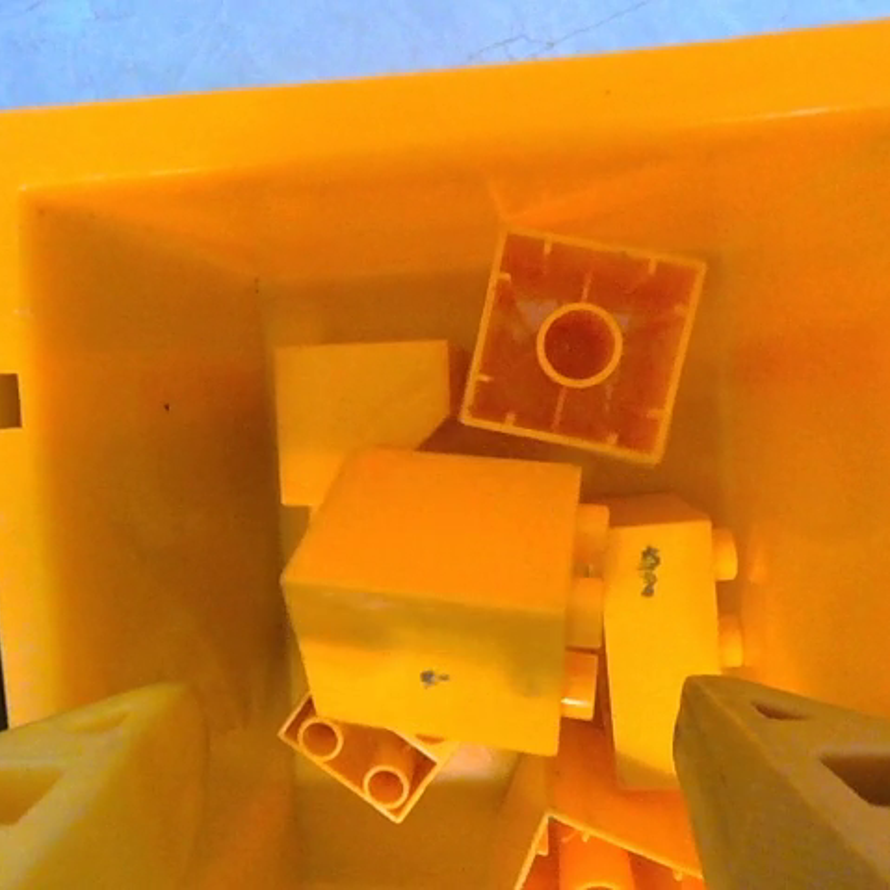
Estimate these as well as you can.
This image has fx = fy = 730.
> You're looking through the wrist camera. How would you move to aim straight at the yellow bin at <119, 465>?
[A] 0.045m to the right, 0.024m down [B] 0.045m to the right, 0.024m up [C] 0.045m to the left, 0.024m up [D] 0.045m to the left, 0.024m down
[C]
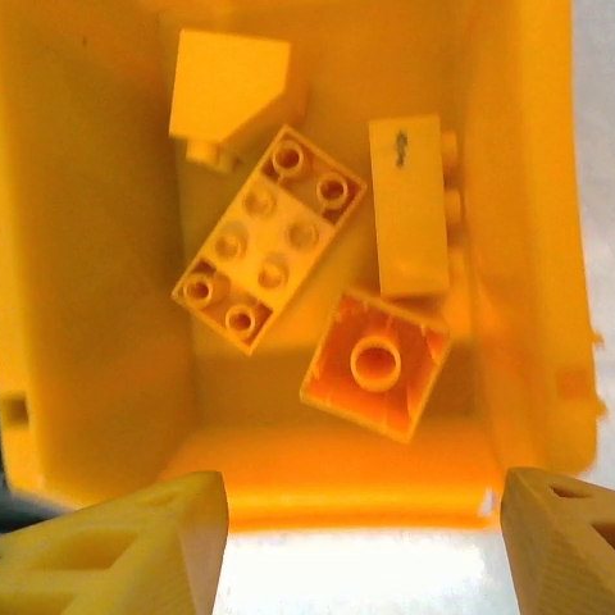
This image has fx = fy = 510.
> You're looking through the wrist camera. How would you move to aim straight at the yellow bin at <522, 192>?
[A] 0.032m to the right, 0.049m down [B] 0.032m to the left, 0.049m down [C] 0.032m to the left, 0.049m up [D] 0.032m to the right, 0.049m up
[D]
